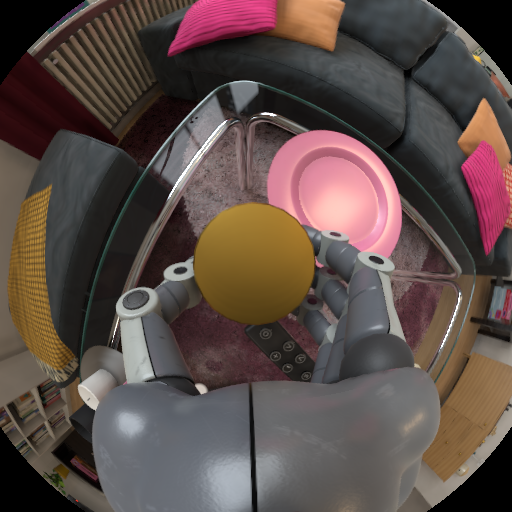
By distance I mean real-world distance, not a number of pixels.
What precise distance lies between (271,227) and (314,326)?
0.082 m

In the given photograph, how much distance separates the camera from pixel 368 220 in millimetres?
266

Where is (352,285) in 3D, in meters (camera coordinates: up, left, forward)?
(-0.014, -0.046, 0.080)

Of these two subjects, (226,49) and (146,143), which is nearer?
(226,49)

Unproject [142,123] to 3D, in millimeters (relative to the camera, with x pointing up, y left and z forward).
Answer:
(735, 630, 705)

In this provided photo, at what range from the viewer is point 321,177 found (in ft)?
0.866

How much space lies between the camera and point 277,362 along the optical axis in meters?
0.242

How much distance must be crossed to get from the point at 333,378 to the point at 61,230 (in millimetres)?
576

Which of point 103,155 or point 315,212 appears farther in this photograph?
point 103,155

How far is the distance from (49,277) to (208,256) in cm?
55.6

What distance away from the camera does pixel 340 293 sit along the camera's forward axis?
0.372 ft

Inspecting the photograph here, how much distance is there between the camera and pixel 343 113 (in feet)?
1.291

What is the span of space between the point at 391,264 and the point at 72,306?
0.648m

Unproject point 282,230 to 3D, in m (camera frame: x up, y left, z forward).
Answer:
(0.016, -0.016, 0.113)

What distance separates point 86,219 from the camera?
0.979 feet

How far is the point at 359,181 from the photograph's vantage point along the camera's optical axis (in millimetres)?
267

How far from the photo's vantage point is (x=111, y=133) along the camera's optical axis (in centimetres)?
59.5

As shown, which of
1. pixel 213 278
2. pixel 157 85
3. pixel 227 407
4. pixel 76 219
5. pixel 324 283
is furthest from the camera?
pixel 157 85

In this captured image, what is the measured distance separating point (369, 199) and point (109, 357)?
1.845 ft

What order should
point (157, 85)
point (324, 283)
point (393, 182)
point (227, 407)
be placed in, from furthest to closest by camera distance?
point (157, 85) > point (393, 182) > point (324, 283) > point (227, 407)

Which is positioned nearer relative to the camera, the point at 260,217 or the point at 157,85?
the point at 260,217

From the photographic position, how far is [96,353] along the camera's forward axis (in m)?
0.234

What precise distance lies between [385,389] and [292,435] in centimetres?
2.4
